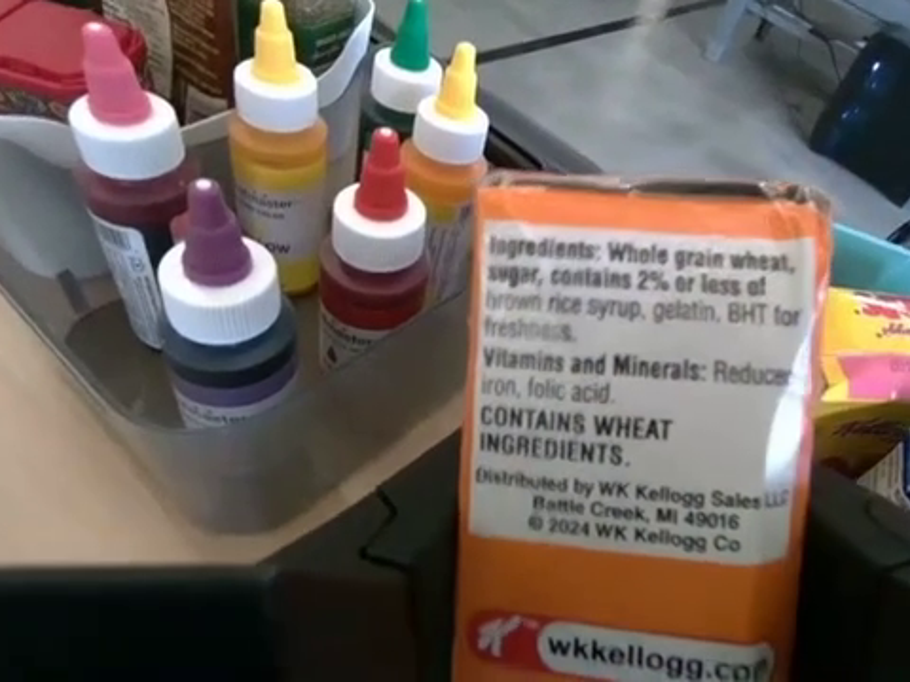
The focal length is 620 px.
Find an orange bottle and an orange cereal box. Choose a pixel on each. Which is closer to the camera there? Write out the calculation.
Orange bottle: pixel (446, 148), depth ≈ 22.7 cm
Orange cereal box: pixel (653, 283), depth ≈ 6.6 cm
Compare the depths: 6.6 < 22.7
Answer: orange cereal box
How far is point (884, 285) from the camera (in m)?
0.207
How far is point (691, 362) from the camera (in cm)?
6.6
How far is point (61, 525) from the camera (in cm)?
19.6
